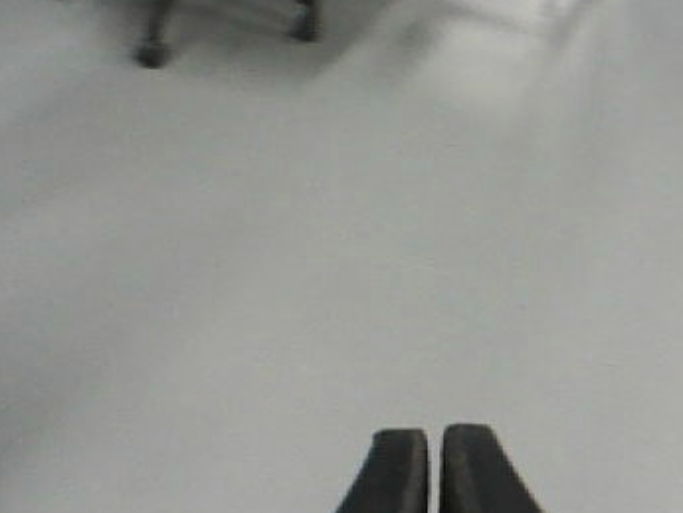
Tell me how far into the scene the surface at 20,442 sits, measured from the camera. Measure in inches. Somewhere near 54.0 in.
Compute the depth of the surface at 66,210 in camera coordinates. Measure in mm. Roughly 1750 mm from the viewpoint.
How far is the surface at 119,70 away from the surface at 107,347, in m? The distance is about 0.797 m.
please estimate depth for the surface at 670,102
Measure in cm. It's 215.6 cm away.
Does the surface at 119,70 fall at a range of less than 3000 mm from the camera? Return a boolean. true
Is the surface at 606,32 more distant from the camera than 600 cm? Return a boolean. false
